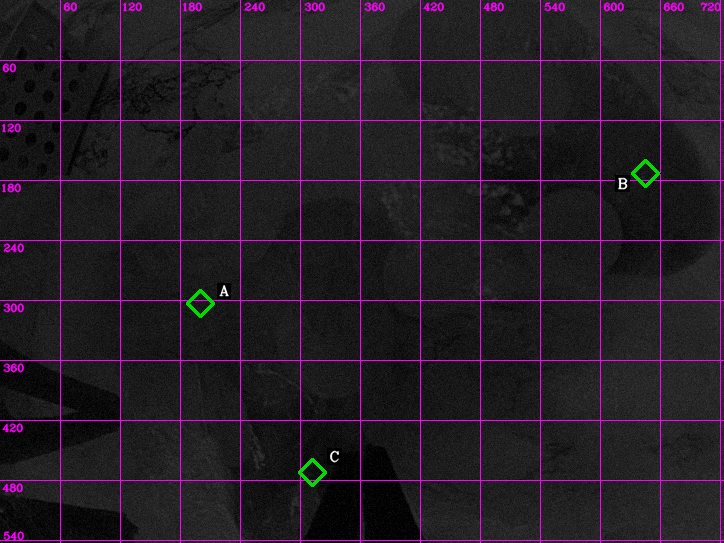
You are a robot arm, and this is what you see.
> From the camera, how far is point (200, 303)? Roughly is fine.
16 cm
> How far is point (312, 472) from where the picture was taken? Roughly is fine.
8 cm
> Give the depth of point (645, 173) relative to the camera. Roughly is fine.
8 cm
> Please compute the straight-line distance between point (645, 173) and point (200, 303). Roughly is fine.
17 cm
